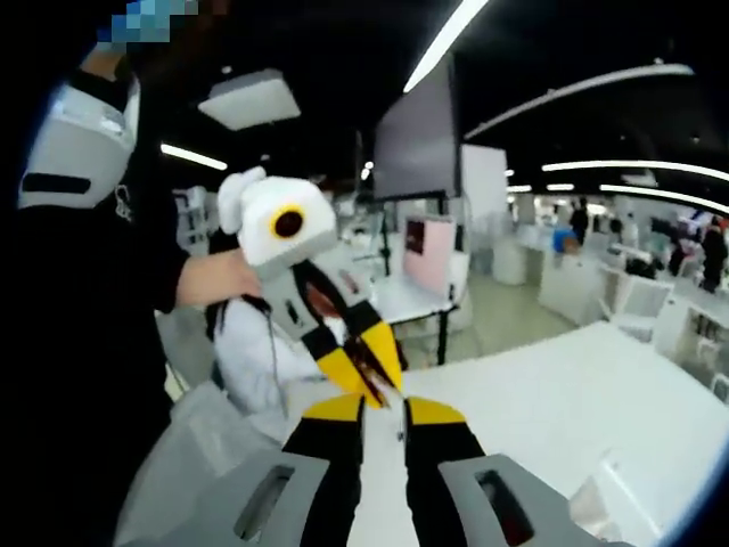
Where along the depth axis is the dark bottle at pixel (371, 369), counting from the camera?
Answer: 0.16 metres.
distance from camera to point (486, 197)?
Answer: 4.05 metres.
If I'm looking through this camera, how far away is point (567, 279)?
Answer: 2.06 metres.
please estimate depth for point (496, 144)
Answer: 3.95 metres.
Compare point (490, 177) with point (257, 98): which one is closer to the camera?
Answer: Point (257, 98).
I need to know which is nearer the camera, point (491, 201) or point (431, 116).
Answer: Point (431, 116).
